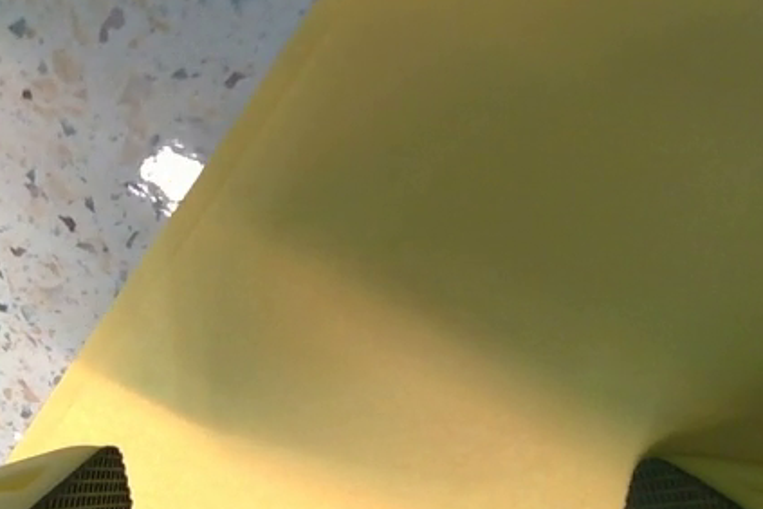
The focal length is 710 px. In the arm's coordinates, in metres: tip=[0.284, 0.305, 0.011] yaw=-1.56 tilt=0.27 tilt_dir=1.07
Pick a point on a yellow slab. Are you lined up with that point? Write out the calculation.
Yellow slab: pixel (583, 185)
Where the gripper would land: (396, 453)
Gap right in the picture ≈ 0.022 m
Gap up in the picture ≈ 0.040 m
Picture right, in the arm's axes = (cos(yaw), sin(yaw)) = (cos(-1.56), sin(-1.56)) = (0.011, -1.000)
Picture up, in the arm's axes = (-sin(yaw), cos(yaw)) = (1.000, 0.011)
Move = gap right × picture right + gap up × picture up = 0.022 × (0.011, -1.000) + 0.040 × (1.000, 0.011) = (0.040, -0.022) m
New position = tip + move = (0.284, 0.305) + (0.040, -0.022) = (0.324, 0.283) m
Distance to move = √(0.040² + (-0.022)²) = 0.046 m
Lined up (within 0.02 m)? 0.046 ≥ 0.02, so no
